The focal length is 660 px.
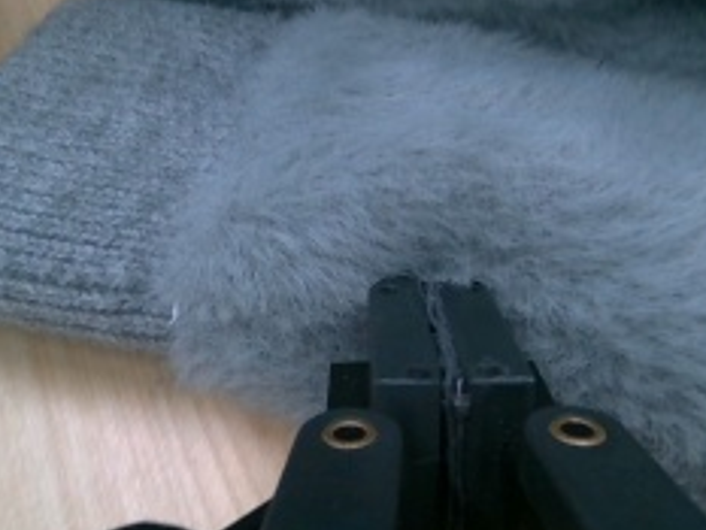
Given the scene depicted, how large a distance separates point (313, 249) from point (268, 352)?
1.7 centimetres

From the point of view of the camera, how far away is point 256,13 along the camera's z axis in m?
0.17

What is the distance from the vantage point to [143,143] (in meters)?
0.12

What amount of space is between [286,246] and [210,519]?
0.05 m

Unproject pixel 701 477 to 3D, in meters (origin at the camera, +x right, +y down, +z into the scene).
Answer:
(0.045, 0.028, 0.083)

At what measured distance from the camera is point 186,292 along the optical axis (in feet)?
0.32

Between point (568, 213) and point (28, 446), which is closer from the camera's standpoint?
point (568, 213)

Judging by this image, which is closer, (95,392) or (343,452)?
(343,452)

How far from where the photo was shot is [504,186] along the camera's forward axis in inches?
3.80

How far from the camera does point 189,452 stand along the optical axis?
11.6 cm

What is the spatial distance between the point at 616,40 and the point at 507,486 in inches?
4.85

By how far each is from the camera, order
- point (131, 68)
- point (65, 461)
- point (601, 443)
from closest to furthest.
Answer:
point (601, 443) → point (65, 461) → point (131, 68)

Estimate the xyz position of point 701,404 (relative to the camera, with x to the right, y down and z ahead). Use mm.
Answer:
(46, 18, 85)

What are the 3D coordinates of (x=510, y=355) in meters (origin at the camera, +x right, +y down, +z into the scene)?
(0.019, 0.011, 0.079)

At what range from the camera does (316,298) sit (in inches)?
3.78

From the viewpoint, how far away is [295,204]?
10.1 cm

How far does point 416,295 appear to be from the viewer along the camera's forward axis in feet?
0.31

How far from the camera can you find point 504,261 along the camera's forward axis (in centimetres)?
9.6

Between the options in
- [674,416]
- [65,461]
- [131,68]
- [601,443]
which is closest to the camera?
[601,443]

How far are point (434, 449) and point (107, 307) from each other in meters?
0.05

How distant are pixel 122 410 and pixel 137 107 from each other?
2.37 inches

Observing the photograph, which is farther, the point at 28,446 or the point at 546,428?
the point at 28,446

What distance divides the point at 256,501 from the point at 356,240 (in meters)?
0.05
